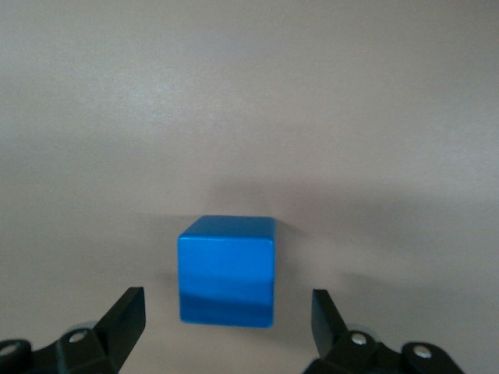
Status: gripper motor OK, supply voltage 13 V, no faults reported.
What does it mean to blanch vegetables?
Boil briefly, then chill quickly
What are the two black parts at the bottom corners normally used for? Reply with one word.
Gripping
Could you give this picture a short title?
Blue cube between gripper fingers
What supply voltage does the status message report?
The reported supply voltage is 13 V.
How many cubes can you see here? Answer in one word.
One
What two moves in the plane normal to the approach direction would put the TCP in line with the blue block @ (228, 269)? A rough figure will do. Don't use digits.
Left one millimetre, up twenty-one millimetres
